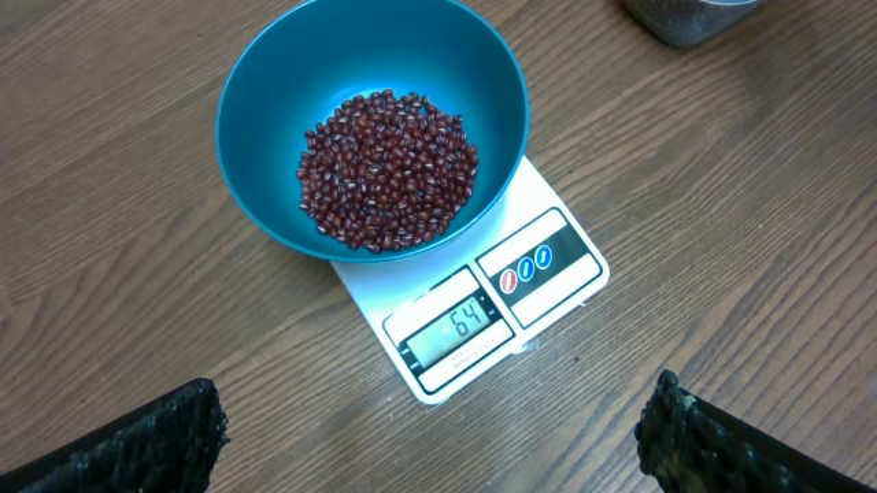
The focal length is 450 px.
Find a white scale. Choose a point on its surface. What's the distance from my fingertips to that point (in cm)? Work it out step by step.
Where the fingertips would meet: pixel (436, 405), depth ≈ 9.5 cm
White scale: pixel (458, 301), depth ≈ 29.0 cm
Forward = object depth - fingertip depth = 29.0 - 9.5 = 19.5 cm
Right of the fingertips ≈ 1.3 cm
Down from the fingertips ≈ 0.2 cm
Straight-line distance = √(forward² + right² + down²) = √(19.5² + 1.3² + 0.2²) = 19.5 cm
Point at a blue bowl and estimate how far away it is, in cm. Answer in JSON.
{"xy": [346, 48], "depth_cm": 28.7}
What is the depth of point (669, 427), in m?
0.087
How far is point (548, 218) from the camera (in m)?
0.302
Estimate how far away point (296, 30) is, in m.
0.264
